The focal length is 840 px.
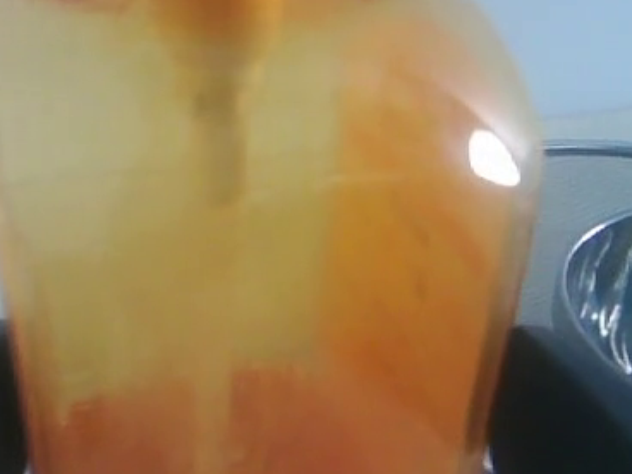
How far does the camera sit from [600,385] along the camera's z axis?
0.10 metres

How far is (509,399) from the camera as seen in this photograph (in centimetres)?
11.2

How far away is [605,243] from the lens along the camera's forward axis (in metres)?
0.32

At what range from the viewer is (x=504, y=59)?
1.779 ft

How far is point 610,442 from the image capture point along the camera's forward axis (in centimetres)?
8.9
